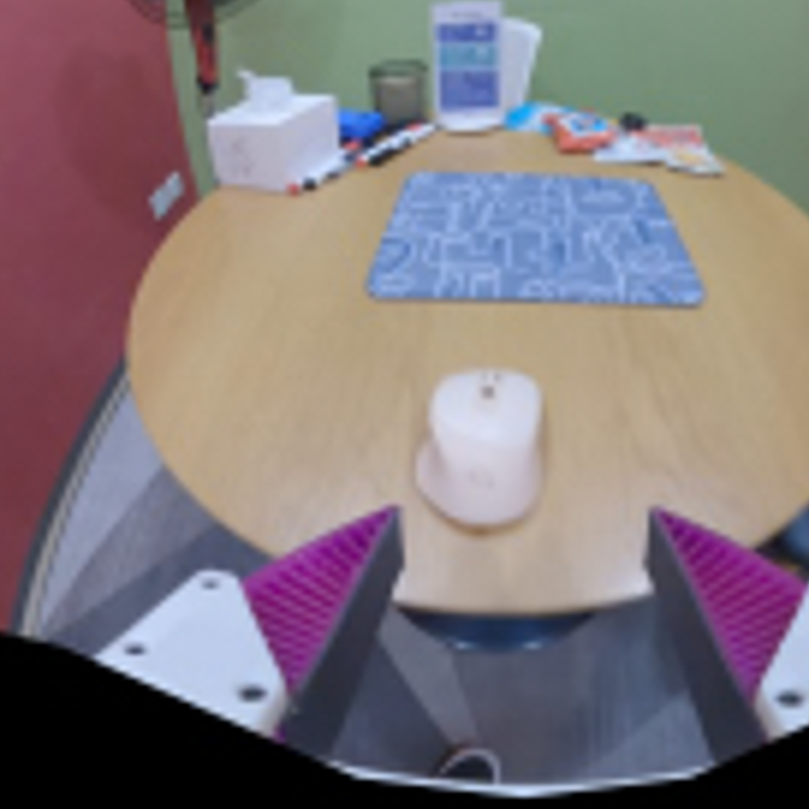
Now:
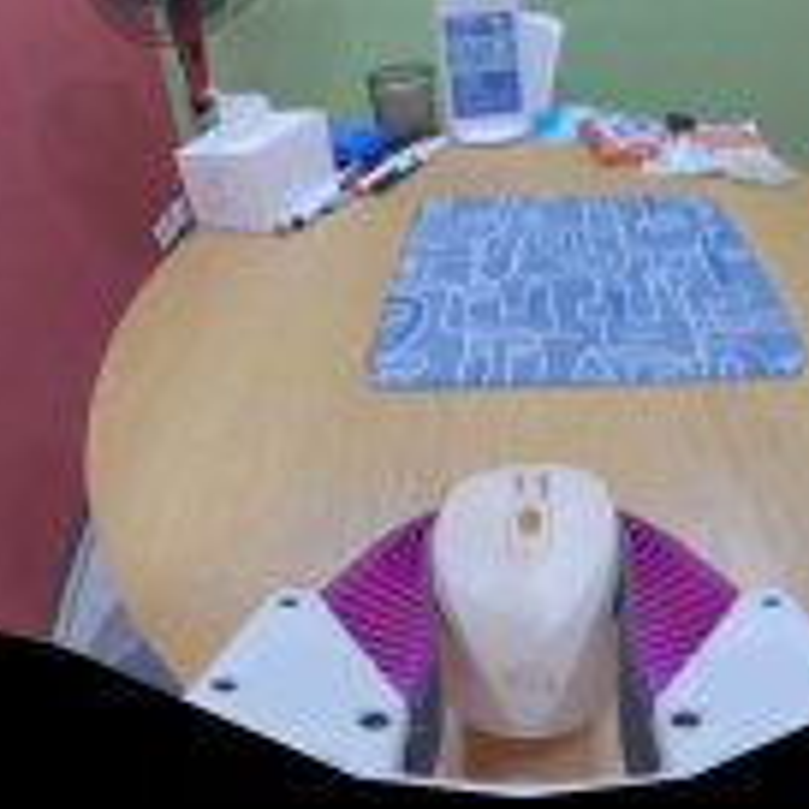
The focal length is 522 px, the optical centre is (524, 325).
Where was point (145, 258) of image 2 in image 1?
[142, 224]
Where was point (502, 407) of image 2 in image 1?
[467, 313]
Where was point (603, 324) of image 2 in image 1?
[547, 263]
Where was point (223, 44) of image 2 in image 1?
[233, 31]
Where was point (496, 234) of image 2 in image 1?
[470, 199]
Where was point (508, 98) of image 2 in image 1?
[487, 95]
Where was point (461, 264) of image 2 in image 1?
[441, 219]
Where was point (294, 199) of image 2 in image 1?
[306, 166]
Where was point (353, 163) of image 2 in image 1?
[355, 141]
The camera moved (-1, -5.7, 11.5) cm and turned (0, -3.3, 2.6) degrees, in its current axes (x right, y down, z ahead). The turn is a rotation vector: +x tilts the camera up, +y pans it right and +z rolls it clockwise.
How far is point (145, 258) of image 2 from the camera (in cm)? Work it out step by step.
Match in image 1: (142, 224)
Lens distortion: too large to triangulate
Estimated depth ≈ 126.3 cm
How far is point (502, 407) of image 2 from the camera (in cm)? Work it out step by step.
Match in image 1: (467, 313)
Lens distortion: small
Corrected for the turn = (467, 313) rotated by (0, 3.3, -2.6) degrees = (497, 315)
Shift in y = 315 − 407 = -92 px
Pixels from centre = 315 − 325 = -10 px
Depth = (focal length × move down − pixels from centre × move ahead) / shift = (522 × (-5.7) − (-10) × 11.5) / (-92) = (-2975.4 − (-115)) / (-92) = -2860.4 / (-92) = 31.1 cm
